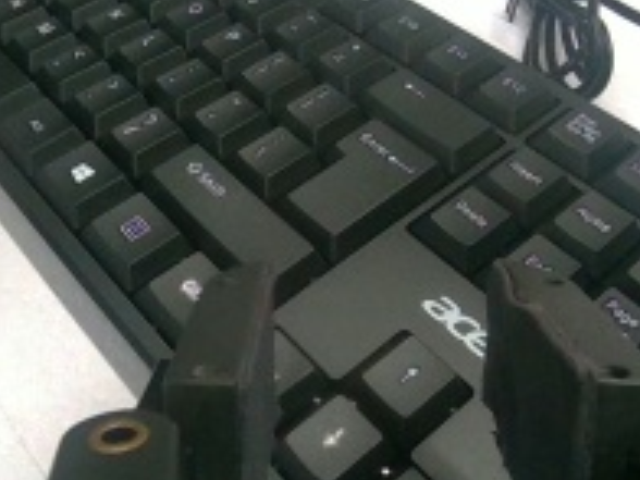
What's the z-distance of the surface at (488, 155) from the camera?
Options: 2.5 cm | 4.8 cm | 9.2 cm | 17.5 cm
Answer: 17.5 cm
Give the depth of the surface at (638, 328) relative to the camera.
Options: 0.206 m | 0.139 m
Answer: 0.139 m
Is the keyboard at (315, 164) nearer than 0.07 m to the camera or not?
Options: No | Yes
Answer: No
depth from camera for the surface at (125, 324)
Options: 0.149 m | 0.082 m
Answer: 0.149 m
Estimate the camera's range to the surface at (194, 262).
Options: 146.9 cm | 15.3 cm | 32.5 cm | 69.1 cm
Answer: 15.3 cm
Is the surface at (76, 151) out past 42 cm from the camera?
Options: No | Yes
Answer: No
